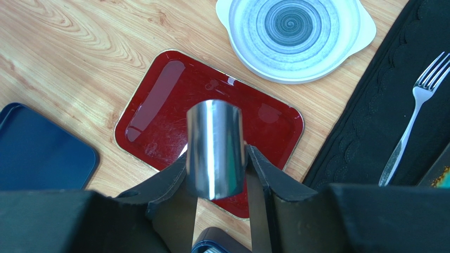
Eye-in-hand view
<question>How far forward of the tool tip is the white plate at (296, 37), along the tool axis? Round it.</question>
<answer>0.23 m</answer>
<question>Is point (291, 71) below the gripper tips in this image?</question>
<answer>no</answer>
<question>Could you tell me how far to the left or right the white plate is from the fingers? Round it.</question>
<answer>right by 0.11 m</answer>
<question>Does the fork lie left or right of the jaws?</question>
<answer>right</answer>
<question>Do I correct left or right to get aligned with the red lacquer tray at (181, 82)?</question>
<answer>left</answer>
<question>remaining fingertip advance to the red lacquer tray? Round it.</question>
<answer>0.19 m</answer>
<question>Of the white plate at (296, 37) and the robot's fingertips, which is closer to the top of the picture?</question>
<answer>the white plate at (296, 37)</answer>
